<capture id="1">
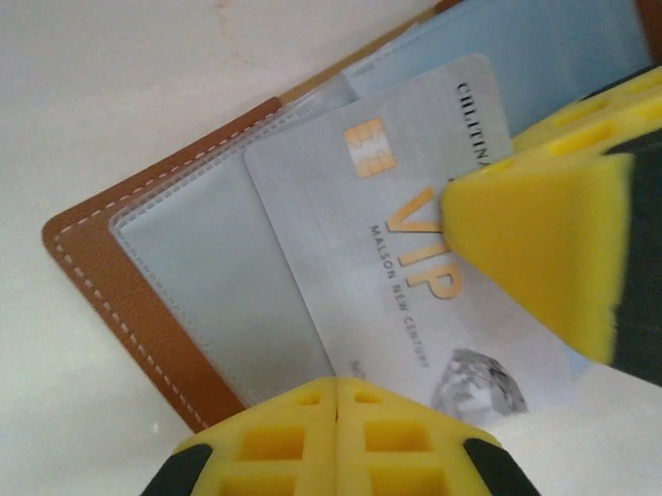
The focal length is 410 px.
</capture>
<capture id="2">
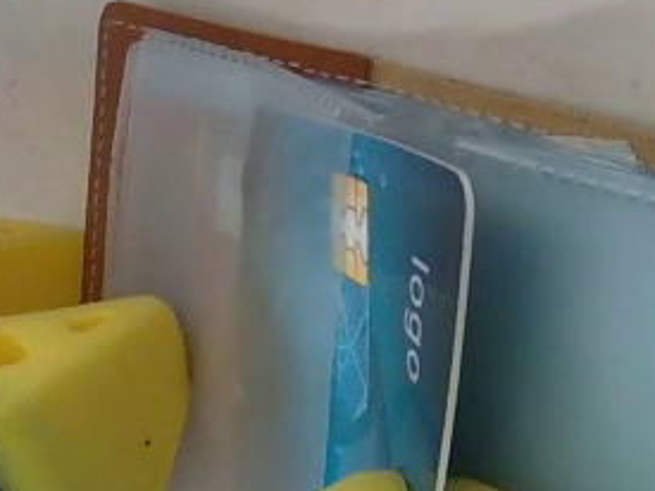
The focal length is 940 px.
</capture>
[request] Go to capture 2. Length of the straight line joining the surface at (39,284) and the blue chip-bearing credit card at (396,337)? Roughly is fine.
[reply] 89 mm
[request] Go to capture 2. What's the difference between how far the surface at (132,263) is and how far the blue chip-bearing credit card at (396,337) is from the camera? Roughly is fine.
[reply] 59 mm
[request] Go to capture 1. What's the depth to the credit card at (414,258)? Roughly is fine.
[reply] 96 mm
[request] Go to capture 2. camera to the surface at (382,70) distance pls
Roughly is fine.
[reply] 111 mm
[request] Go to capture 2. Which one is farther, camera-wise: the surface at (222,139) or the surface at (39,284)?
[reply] the surface at (39,284)
